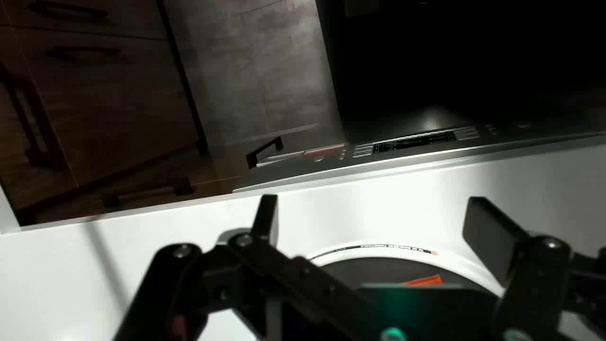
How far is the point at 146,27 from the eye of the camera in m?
1.340

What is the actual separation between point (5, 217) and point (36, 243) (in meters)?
0.089

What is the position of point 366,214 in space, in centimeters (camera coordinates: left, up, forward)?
(-8.4, -5.8, 47.2)

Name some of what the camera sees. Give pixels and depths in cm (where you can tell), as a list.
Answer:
- orange packet (421, 280)
- round tray (374, 252): 46.8 cm

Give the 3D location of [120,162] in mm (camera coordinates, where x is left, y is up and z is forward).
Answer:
(576, 30, 1087)

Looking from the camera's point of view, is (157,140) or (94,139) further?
(157,140)

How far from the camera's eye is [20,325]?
29.60 inches

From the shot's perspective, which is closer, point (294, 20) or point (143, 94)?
point (143, 94)

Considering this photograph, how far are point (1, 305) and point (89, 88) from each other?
608 mm

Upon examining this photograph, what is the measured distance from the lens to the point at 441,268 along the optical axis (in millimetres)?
450

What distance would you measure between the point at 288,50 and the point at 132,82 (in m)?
0.664

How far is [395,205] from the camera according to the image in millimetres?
458

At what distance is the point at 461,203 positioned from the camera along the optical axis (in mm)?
437

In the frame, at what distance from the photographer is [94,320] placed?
0.684m

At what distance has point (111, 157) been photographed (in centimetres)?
105.6

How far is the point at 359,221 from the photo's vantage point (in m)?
0.477

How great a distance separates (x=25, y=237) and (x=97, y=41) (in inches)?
27.75

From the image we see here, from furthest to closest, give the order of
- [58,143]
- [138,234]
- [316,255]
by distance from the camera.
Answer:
[58,143]
[138,234]
[316,255]
